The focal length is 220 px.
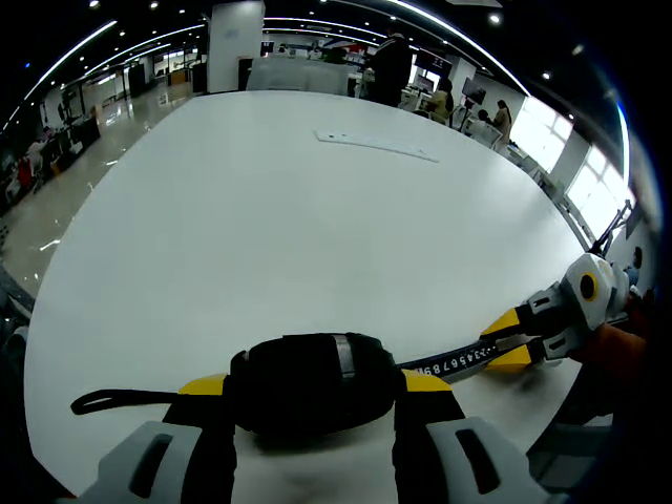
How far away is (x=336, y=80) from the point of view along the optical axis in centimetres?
76.8

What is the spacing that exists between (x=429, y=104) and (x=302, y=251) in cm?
357.7

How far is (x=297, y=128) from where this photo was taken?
0.41 metres

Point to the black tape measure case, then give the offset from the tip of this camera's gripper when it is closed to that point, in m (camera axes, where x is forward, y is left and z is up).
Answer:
(310, 379), offset (-0.041, 0.009, 0.017)

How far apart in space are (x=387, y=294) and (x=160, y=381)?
0.21m

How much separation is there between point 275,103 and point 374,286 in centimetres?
64.6

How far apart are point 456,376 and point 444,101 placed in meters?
3.57

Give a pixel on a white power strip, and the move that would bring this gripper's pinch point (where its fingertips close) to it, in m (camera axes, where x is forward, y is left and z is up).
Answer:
(378, 144), offset (0.308, -0.114, 0.326)

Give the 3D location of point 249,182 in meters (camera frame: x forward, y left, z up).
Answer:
(0.266, 0.099, 0.111)

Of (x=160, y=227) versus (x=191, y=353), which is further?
(x=160, y=227)

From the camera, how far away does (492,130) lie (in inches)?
88.28

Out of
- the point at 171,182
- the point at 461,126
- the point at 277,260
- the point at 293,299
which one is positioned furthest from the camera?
the point at 461,126

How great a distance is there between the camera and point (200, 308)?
162 mm

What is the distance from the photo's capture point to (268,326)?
16.6cm

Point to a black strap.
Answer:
(120, 400)

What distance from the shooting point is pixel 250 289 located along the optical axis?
181 mm

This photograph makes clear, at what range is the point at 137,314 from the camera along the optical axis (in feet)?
0.47

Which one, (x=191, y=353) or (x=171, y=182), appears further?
(x=171, y=182)

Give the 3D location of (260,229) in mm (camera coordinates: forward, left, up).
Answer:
(221, 66, 38)

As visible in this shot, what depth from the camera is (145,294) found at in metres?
0.15
